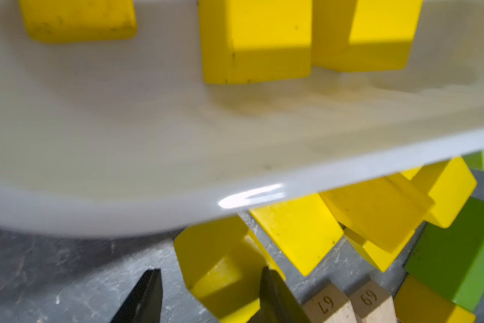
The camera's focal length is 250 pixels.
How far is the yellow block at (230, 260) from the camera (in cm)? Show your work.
Actual span ≈ 2.8 cm
Edges: (194, 296), (255, 236)
Span in the image = sqrt((255 - 194)^2 + (296 - 236)^2) = 86 px
Depth = focal length * actual span / span in the image = 250 * 2.8 / 86 = 8.1 cm
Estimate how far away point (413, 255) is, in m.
0.172
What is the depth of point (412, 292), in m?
0.170
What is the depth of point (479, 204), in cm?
15.5
